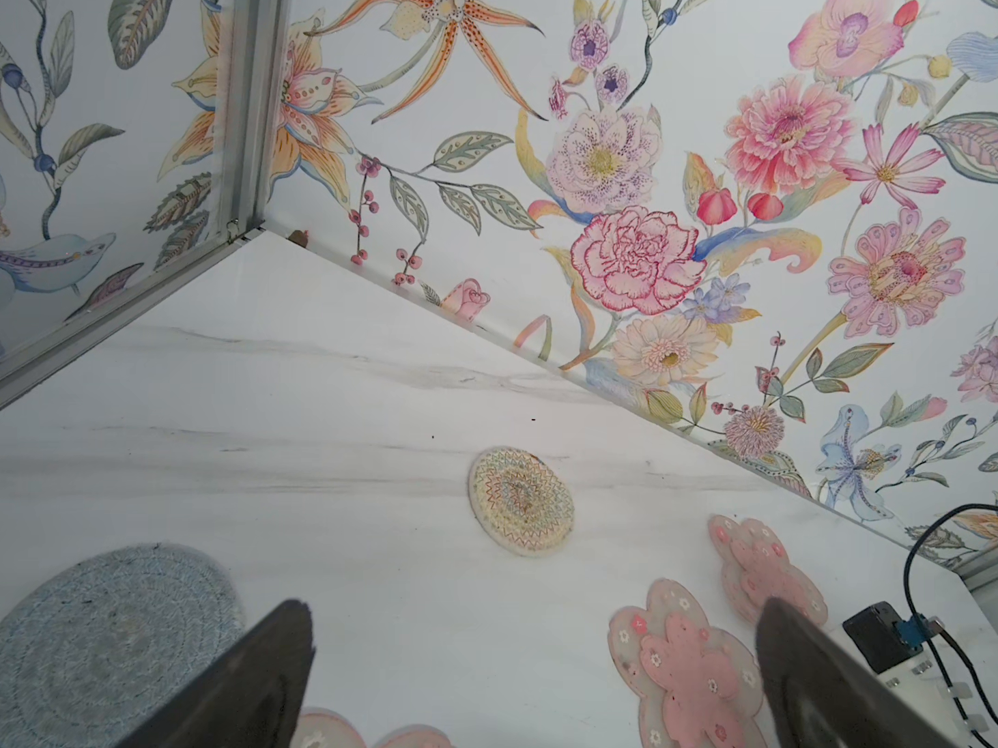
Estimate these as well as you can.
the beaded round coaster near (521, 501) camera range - 42.2 centimeters.
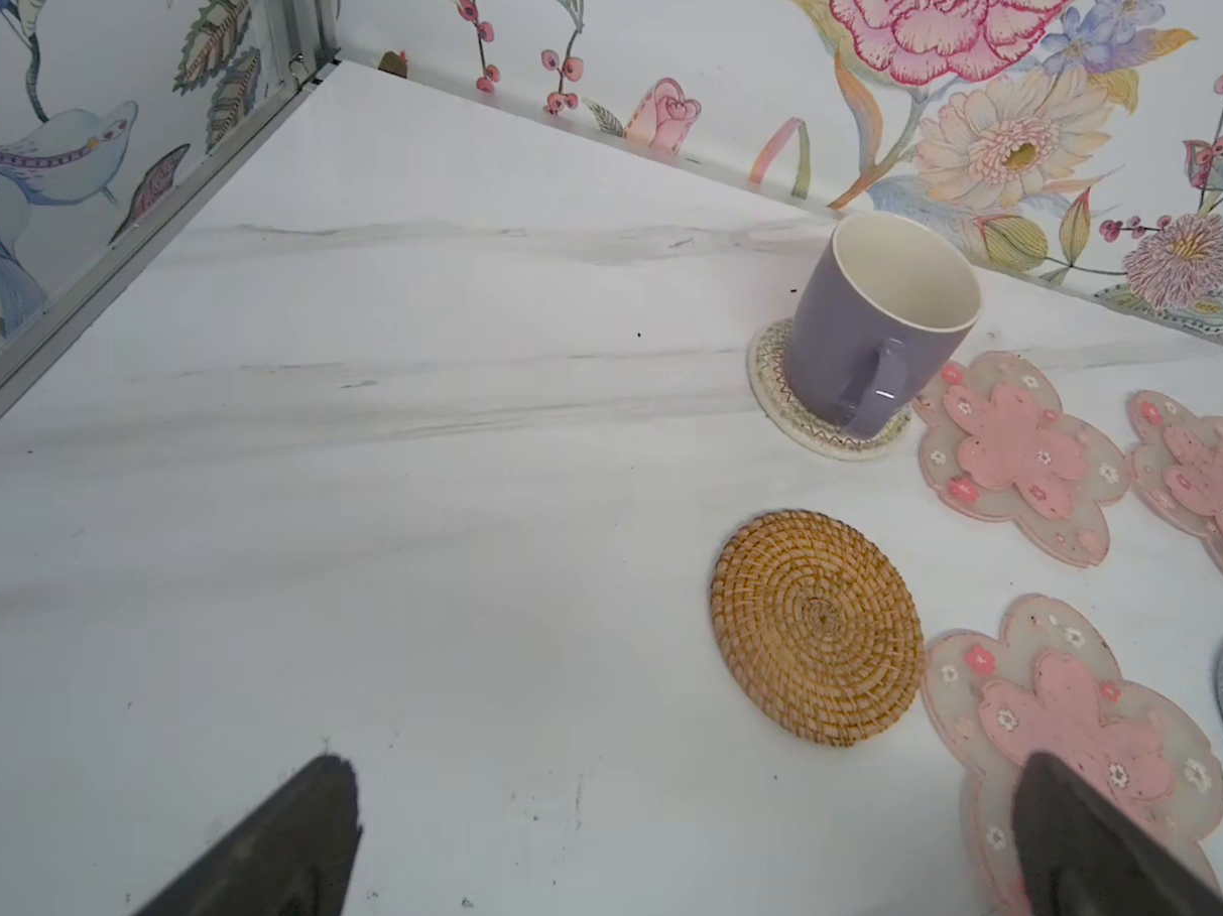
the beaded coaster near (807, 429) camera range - 39.6 centimeters.
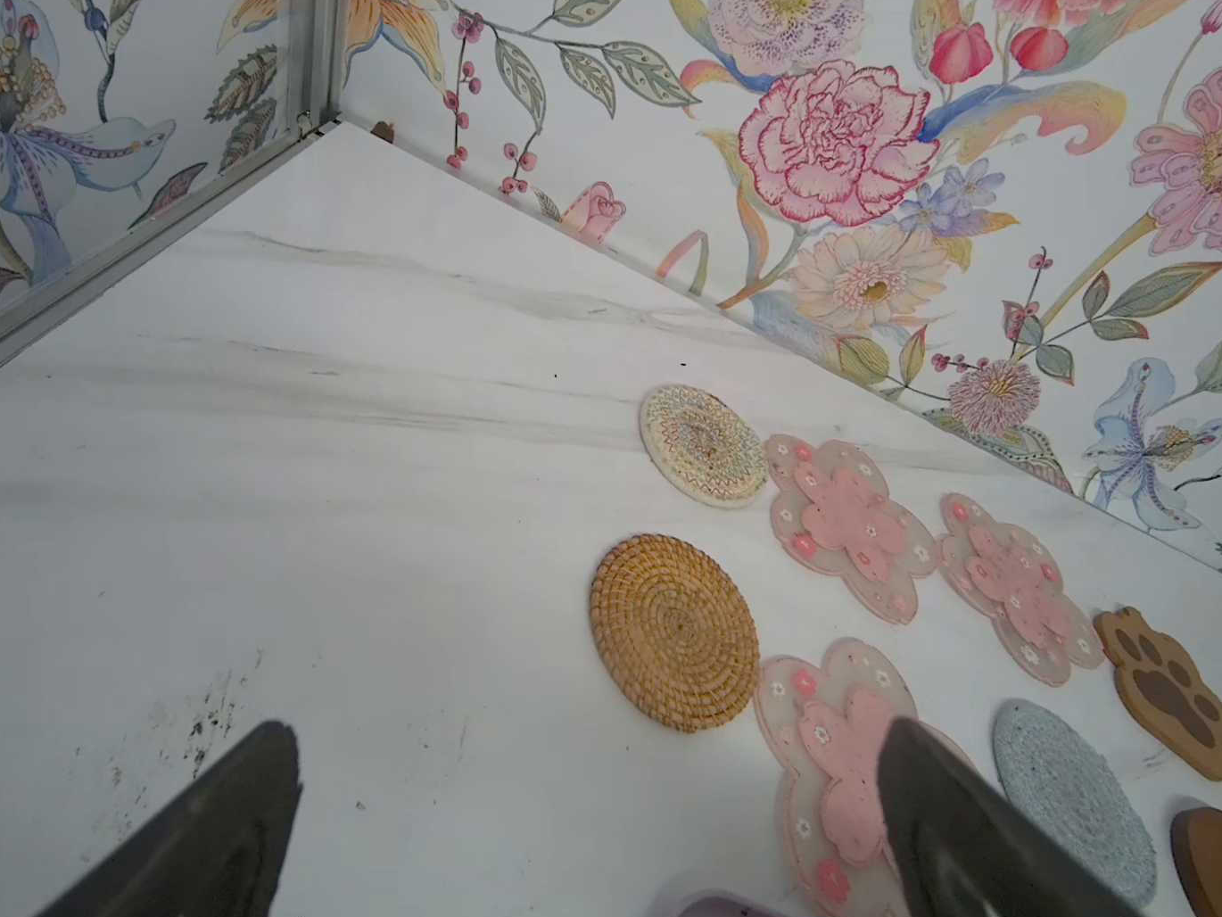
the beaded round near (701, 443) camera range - 44.6 centimeters.
